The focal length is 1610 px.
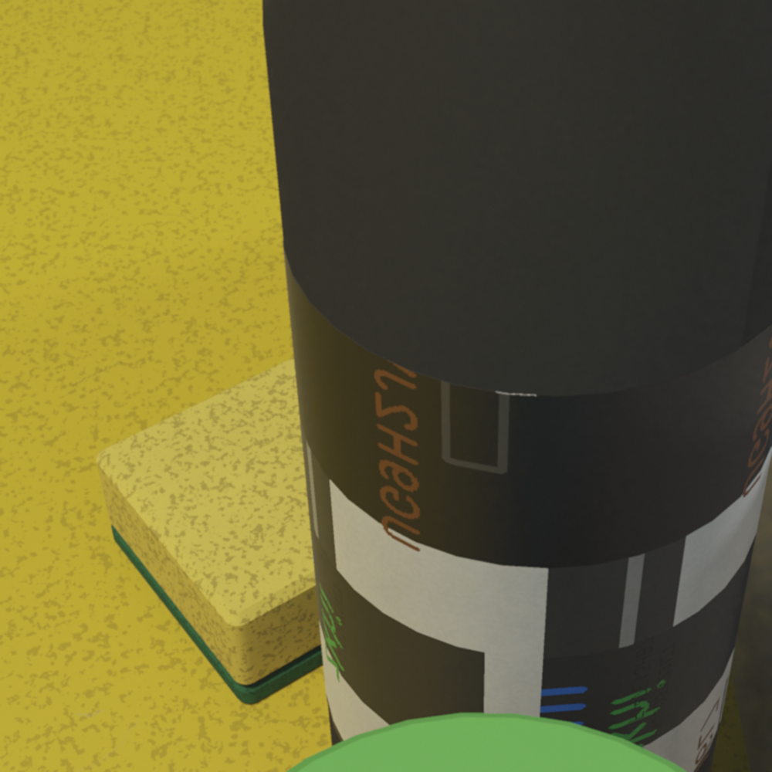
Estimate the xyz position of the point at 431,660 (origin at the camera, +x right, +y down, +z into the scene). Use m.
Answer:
(0.007, 0.043, 0.252)

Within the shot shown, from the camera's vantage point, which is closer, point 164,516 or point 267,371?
point 164,516

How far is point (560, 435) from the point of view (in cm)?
21.2

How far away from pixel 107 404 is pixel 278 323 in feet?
0.175

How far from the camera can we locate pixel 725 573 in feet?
0.822

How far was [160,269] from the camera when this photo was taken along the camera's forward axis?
466mm

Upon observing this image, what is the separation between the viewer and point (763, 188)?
194 mm

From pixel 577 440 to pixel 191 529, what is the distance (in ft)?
0.515

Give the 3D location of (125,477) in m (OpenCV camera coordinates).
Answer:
(-0.059, 0.021, 0.364)

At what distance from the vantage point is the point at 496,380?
207 mm

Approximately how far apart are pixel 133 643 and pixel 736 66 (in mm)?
230

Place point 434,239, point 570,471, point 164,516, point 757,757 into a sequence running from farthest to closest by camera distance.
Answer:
point 164,516 → point 757,757 → point 570,471 → point 434,239

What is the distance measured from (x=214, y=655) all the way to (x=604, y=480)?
0.162 m

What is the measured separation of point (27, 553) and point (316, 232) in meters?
0.204

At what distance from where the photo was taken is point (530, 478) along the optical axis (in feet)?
0.714

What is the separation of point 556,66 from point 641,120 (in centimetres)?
1.2

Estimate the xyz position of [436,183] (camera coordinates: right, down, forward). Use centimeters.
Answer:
(0.6, -2.4, 18.8)

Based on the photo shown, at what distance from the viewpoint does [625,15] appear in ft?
0.579

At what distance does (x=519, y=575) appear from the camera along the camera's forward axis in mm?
232

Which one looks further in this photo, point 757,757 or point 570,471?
point 757,757

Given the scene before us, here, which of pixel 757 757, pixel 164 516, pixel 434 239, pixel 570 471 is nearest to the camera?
pixel 434 239

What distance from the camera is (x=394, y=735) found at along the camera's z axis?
0.184 metres

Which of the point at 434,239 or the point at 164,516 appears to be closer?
the point at 434,239
